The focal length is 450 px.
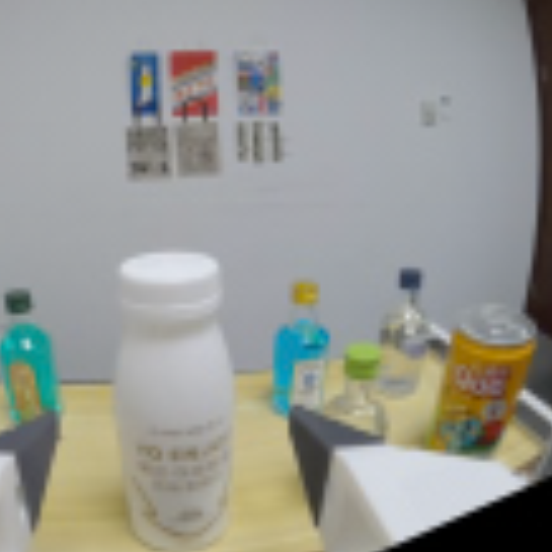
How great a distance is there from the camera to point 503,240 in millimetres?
2625

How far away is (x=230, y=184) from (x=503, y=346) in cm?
185.9

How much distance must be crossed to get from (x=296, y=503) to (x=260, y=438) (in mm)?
68

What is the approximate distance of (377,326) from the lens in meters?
2.473

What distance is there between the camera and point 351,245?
2269 millimetres

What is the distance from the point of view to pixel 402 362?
1.079 feet

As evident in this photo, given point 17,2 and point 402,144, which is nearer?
point 17,2

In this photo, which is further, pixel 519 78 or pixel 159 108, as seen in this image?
pixel 519 78

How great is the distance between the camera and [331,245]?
2.233m

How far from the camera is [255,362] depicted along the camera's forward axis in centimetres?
231.2

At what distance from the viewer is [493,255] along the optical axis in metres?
2.627

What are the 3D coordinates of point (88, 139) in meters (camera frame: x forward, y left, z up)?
(1.740, 0.806, 0.593)

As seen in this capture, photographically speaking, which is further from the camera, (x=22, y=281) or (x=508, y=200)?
(x=508, y=200)

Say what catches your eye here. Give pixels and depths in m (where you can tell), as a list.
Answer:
- blue bottle (306, 346): 0.300 m
- yellow can (483, 382): 0.222 m
- white bottle (174, 402): 0.162 m
- teal bottle (27, 357): 0.254 m
- wooden top shelf (270, 519): 0.221 m
- clear bottle (407, 321)

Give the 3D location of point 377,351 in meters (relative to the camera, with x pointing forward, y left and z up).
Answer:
(0.210, -0.050, -0.037)

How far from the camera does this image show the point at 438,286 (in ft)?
8.317

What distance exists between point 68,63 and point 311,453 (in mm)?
1991

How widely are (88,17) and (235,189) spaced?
104.5 cm
